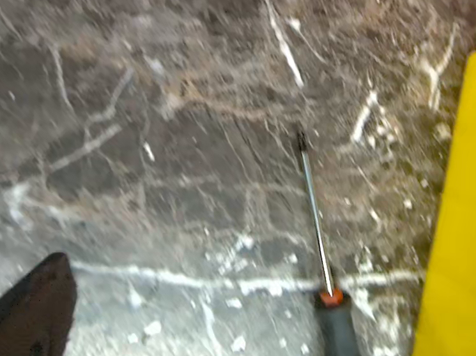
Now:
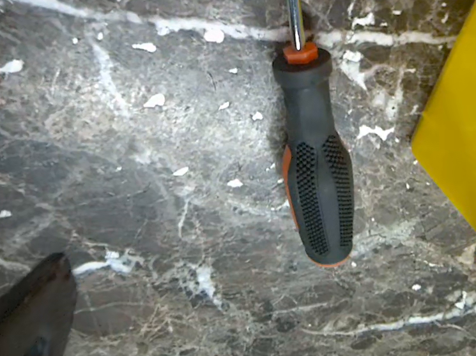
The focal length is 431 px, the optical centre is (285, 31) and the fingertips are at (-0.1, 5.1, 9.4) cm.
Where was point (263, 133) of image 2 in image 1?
out of view
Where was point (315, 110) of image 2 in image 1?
[346, 339]
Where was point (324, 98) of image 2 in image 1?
[350, 329]
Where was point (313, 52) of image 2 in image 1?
[339, 295]
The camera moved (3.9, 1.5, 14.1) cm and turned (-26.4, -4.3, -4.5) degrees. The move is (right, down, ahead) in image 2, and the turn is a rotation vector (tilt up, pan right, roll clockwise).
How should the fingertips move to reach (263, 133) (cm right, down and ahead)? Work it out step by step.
In image 1: out of view, so can't triangulate
Estimated depth ~ 19.7 cm
Right of the camera ~ -1.0 cm
Down from the camera ~ 4.4 cm
From the fingertips = (right, down, depth) - fingertips = (-1.0, 4.4, 19.7) - (-0.1, 5.1, 9.4) = (-0.9, -0.7, 10.3) cm
Is that point where the fingertips would close? no
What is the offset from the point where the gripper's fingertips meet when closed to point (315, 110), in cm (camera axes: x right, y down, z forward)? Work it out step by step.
In image 1: (346, 339)
Lens distortion: small, but non-square pixels can throw off triangulation
Estimated depth ~ 17.3 cm
Right of the camera ~ 1.2 cm
Down from the camera ~ 3.0 cm
From the fingertips = (right, down, depth) - fingertips = (1.2, 3.0, 17.3) - (-0.1, 5.1, 9.4) = (1.3, -2.1, 7.9) cm
Is that point where the fingertips would close? no
